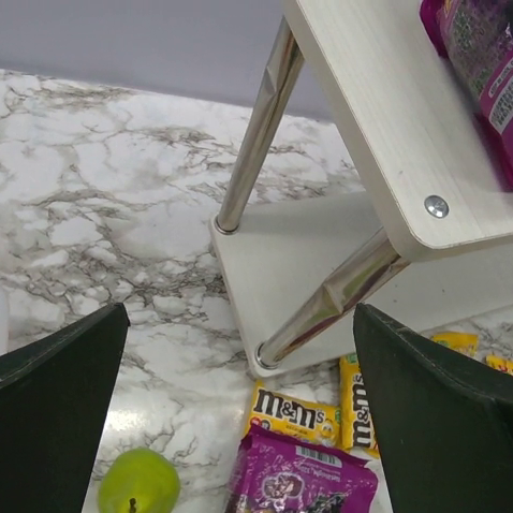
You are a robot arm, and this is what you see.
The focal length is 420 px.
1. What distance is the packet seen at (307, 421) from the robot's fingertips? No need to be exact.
About 35 cm.
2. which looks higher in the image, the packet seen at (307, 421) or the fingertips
The fingertips.
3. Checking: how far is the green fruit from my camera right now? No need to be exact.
About 35 cm.
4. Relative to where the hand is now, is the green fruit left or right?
Left.
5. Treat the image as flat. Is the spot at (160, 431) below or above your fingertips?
Below.
